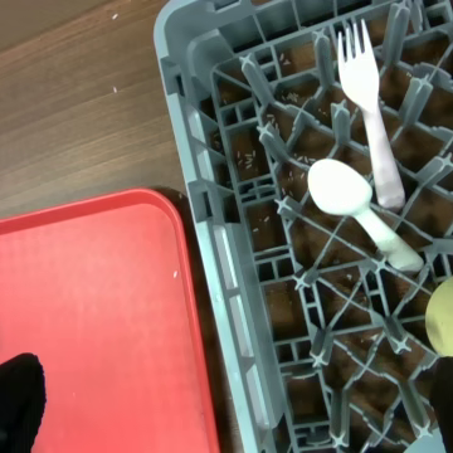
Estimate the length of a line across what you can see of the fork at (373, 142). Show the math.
True span: about 13.4 cm
Endpoints: (349, 26), (387, 208)
Apparent span = sqrt((387 - 349)^2 + (208 - 26)^2) = 186 px
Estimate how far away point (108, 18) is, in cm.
42.4
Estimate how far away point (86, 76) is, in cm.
42.9
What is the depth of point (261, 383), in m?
0.303
